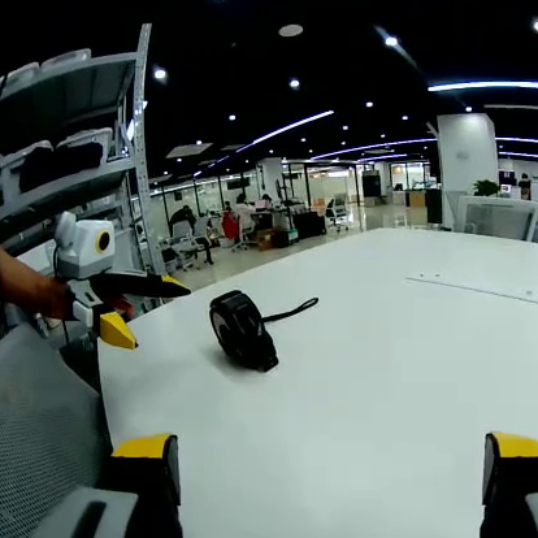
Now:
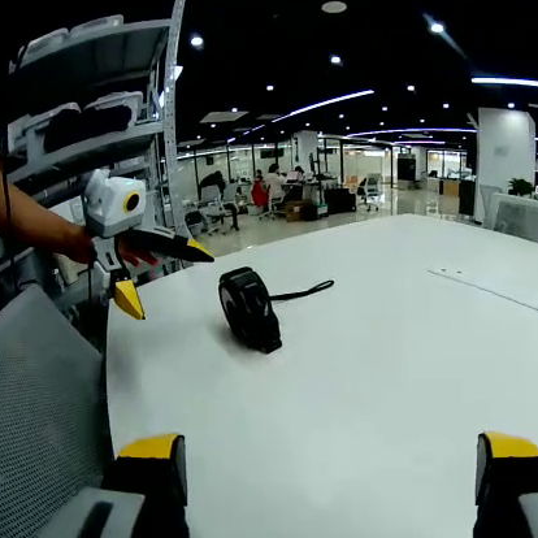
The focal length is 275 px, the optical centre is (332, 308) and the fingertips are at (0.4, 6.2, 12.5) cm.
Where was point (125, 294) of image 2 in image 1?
[113, 324]
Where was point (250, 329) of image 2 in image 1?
[245, 349]
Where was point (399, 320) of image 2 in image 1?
[388, 326]
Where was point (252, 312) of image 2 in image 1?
[246, 333]
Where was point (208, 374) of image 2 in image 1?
[206, 397]
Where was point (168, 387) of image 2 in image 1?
[169, 413]
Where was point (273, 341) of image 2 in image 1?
[269, 359]
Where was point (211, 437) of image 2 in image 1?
[212, 455]
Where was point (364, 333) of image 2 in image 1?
[356, 343]
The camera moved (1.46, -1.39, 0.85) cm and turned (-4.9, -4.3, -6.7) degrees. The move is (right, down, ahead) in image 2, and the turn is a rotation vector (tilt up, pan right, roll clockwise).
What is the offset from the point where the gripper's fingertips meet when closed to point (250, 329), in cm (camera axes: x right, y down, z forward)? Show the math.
Same point in image 1: (245, 349)
Lens distortion: small
Without the rotation = (245, 349) rotated by (4.9, 4.3, 6.7) degrees = (265, 316)
Parallax in x = 265 - 250 = 15 px
Pixels from centre = 265 - 332 = -67 px
Depth = (focal length * move right - pixels from centre * move ahead) / parallax = (275 * 1.46 - (-67) * 0.85) / 15 = (401.5 - (-56.95)) / 15 = 458.45 / 15 = 30.6 cm
Right of the camera ~ -9.5 cm
Down from the camera ~ 2.4 cm
Offset = (right, down, depth) - fingertips = (-9.5, 2.4, 30.6) - (0.4, 6.2, 12.5) = (-9.9, -3.8, 18.1) cm
Would closing now pinch that exact spot? no
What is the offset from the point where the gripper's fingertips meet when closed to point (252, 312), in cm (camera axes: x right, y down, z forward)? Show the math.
Same point in image 1: (246, 333)
Lens distortion: small
Without the rotation = (246, 333) rotated by (4.9, 4.3, 6.7) degrees = (267, 300)
Parallax in x = 267 - 252 = 15 px
Pixels from centre = 267 - 332 = -65 px
Depth = (focal length * move right - pixels from centre * move ahead) / parallax = (275 * 1.46 - (-65) * 0.85) / 15 = (401.5 - (-55.25)) / 15 = 456.75 / 15 = 30.4 cm
Right of the camera ~ -9.1 cm
Down from the camera ~ 0.5 cm
Offset = (right, down, depth) - fingertips = (-9.1, 0.5, 30.4) - (0.4, 6.2, 12.5) = (-9.5, -5.7, 17.9) cm
Would closing now pinch that exact spot? no
